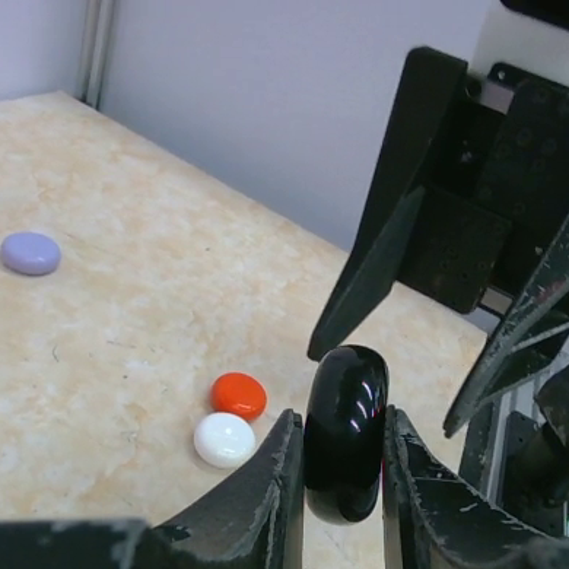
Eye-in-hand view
Jaw opening for the orange disc at <240, 394>? Answer in mm. Tell me briefly.
Something like 49 millimeters.
Give me the range from the camera to the orange disc at <240, 394>. Answer in mm. Answer in a sentence.
The depth is 490 millimeters.
the depth at the pale purple disc at <29, 254>? Answer in mm. Tell me briefly.
513 millimeters.
